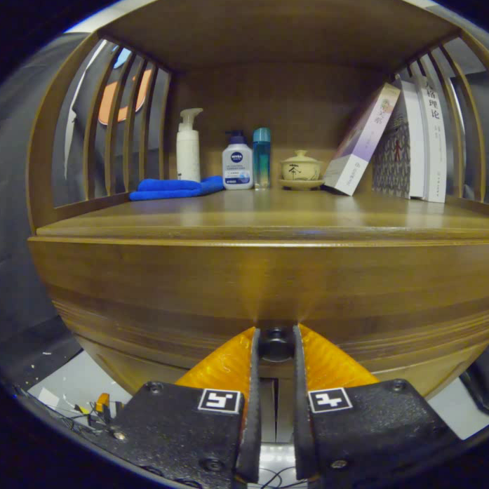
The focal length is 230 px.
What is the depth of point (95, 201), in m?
0.236
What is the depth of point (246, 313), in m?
0.135
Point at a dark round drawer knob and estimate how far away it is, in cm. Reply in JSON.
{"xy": [276, 349], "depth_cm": 11.9}
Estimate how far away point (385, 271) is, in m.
0.122
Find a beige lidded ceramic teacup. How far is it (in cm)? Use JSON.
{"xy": [302, 168], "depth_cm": 36.7}
